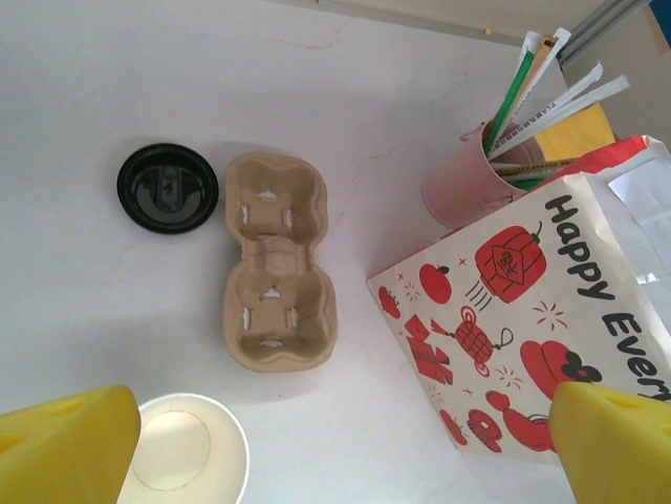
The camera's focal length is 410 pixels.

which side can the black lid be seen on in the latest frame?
Left
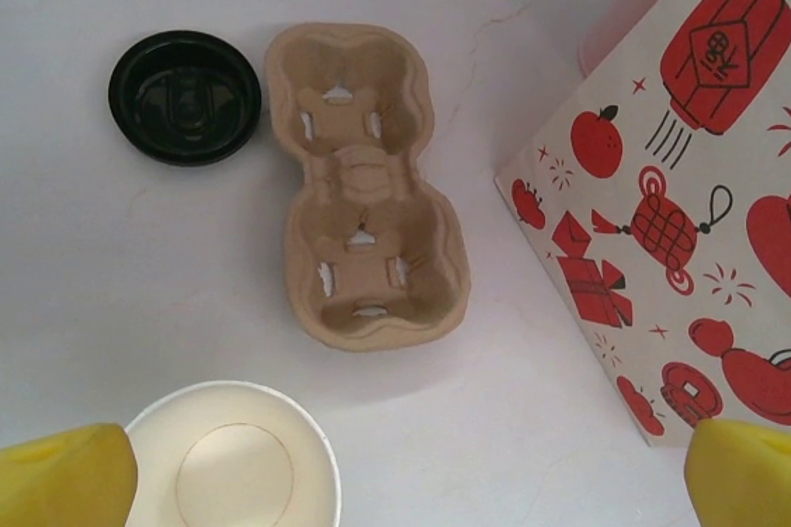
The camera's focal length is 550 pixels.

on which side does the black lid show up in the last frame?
Left
